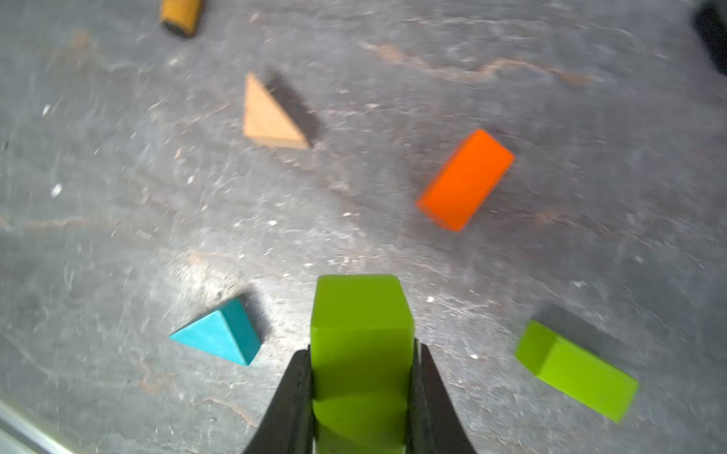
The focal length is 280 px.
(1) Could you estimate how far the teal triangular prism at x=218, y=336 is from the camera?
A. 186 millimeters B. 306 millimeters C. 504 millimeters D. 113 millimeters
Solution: A. 186 millimeters
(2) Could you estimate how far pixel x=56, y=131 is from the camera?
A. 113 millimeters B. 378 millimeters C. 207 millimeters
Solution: C. 207 millimeters
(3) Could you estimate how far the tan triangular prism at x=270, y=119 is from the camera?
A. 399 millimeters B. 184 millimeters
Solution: B. 184 millimeters
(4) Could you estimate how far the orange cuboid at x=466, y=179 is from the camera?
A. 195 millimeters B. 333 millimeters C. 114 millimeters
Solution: A. 195 millimeters
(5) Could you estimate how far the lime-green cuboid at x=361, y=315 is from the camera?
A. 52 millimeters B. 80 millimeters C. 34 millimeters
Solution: B. 80 millimeters
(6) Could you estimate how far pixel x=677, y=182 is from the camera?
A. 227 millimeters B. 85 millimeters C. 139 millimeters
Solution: A. 227 millimeters
